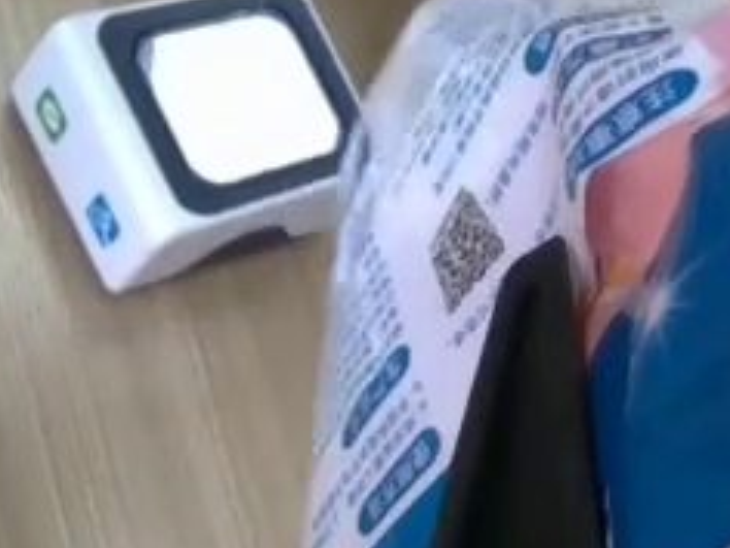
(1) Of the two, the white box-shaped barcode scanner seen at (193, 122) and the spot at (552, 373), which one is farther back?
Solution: My answer is the white box-shaped barcode scanner seen at (193, 122).
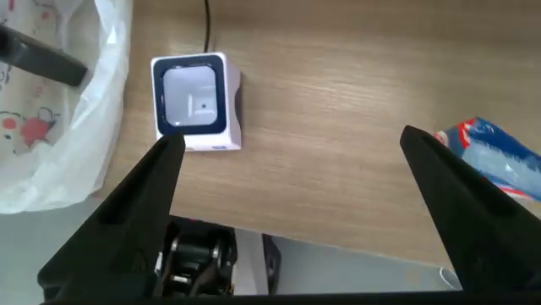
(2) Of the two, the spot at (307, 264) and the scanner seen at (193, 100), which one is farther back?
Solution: My answer is the spot at (307, 264).
